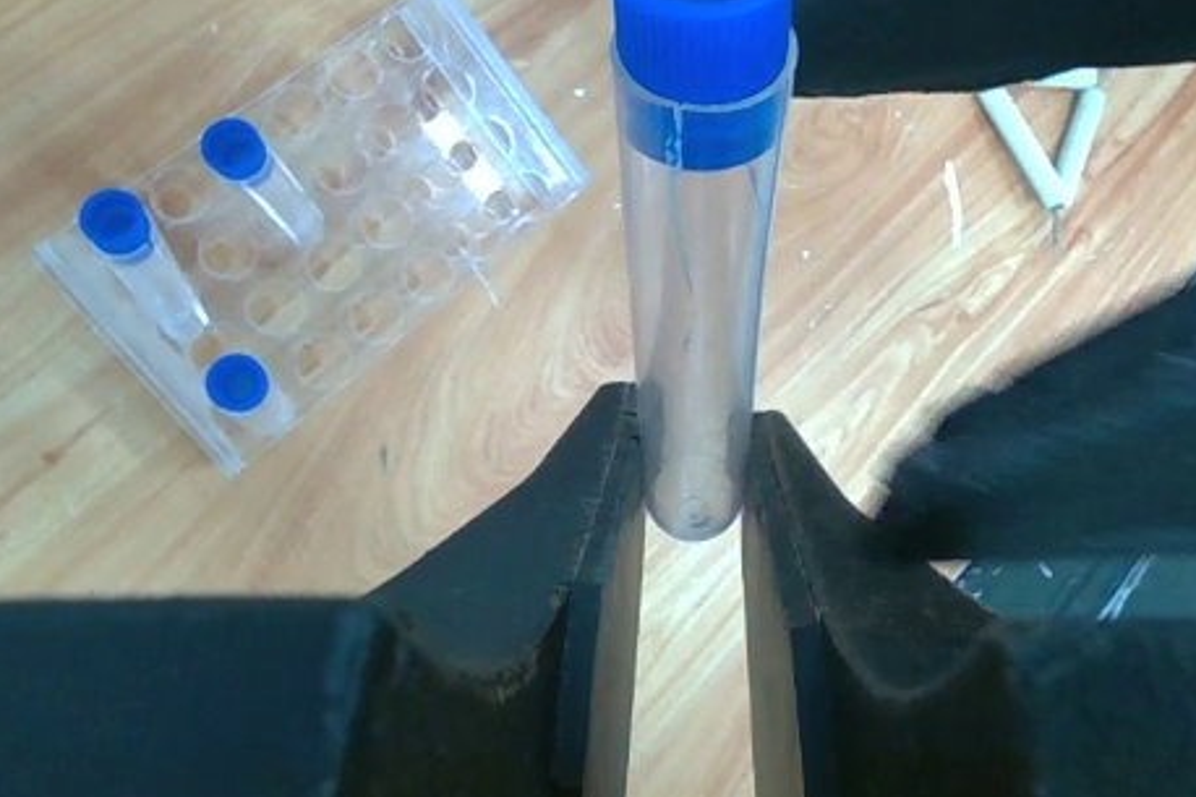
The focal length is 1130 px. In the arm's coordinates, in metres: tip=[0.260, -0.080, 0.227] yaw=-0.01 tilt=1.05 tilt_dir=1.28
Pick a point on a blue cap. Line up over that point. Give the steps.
Blue cap: pixel (236, 155)
Where the gripper would land: (693, 423)
Offset right in the picture ~ -0.053 m
Offset up in the picture ~ 0.056 m
Picture right, in the arm's axes = (cos(yaw), sin(yaw)) = (cos(-0.01), sin(-0.01)) = (1.000, -0.010)
Picture up, in the arm's axes = (-sin(yaw), cos(yaw)) = (0.010, 1.000)
Move = offset right * picture right + offset up * picture up = -0.053 * (1.000, -0.010) + 0.056 * (0.010, 1.000) = (-0.052, 0.057) m
New position = tip + move = (0.260, -0.080) + (-0.052, 0.057) = (0.208, -0.023) m
Distance to move = sqrt((-0.052)**2 + 0.057**2) = 0.077 m
Lined up before the move (within 0.02 m)? 0.077 >= 0.02, so no
